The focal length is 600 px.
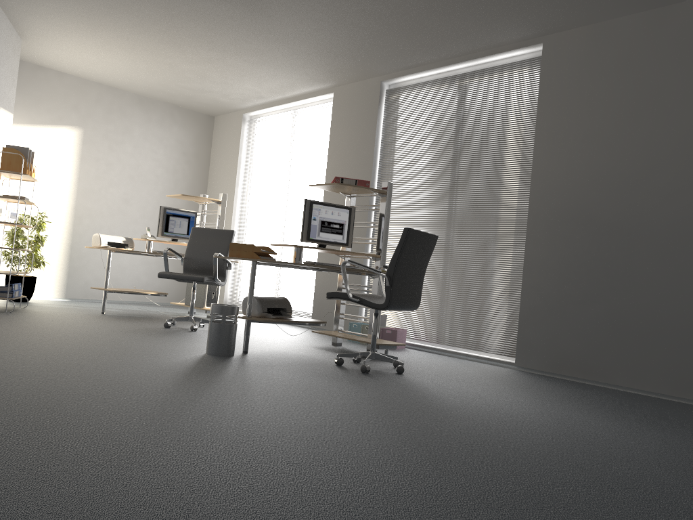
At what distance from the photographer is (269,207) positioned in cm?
849

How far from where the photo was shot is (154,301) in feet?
29.2

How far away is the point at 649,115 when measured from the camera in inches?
184

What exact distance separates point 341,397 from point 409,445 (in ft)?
2.92

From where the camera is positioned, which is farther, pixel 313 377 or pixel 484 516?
pixel 313 377

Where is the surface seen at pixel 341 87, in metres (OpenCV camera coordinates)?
(-0.06, -2.10, 7.33)

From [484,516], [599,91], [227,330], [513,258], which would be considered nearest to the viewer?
[484,516]

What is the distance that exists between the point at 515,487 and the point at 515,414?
1295 millimetres

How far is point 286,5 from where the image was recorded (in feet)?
17.3

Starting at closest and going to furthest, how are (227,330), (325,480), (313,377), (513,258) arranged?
(325,480) → (313,377) → (227,330) → (513,258)

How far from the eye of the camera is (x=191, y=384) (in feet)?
10.7

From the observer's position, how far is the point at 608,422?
130 inches

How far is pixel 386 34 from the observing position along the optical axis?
224 inches

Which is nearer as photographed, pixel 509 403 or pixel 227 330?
pixel 509 403

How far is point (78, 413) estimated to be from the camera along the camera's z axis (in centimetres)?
243

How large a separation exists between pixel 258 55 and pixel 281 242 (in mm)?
2485

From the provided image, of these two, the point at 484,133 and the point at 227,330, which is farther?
the point at 484,133

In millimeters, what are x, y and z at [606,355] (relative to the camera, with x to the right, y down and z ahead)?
(2053, 750, 4735)

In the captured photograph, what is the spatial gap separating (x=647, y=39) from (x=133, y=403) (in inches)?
180

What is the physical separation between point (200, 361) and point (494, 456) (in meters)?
2.29

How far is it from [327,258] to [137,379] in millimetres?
4145

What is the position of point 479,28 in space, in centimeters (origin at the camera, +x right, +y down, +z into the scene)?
(119, -207, 536)

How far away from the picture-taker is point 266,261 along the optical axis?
4500 mm
